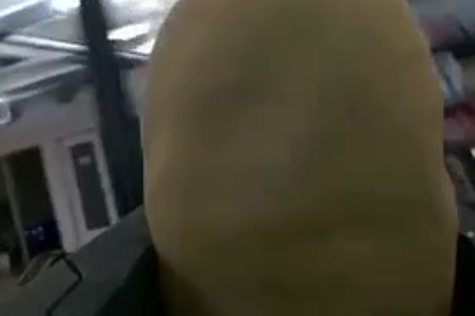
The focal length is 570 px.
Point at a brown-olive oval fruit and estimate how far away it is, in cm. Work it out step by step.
Position in the image: (299, 175)
Edges: (143, 206), (444, 163)
Apparent span = sqrt((444 - 143)^2 + (206 - 163)^2) = 304 px
True span: about 4.3 cm
Depth = focal length * true span / apparent span = 570 * 4.3 / 304 = 8.1 cm
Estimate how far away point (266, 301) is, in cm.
7.7
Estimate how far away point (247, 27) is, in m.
0.078
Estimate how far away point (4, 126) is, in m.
4.625
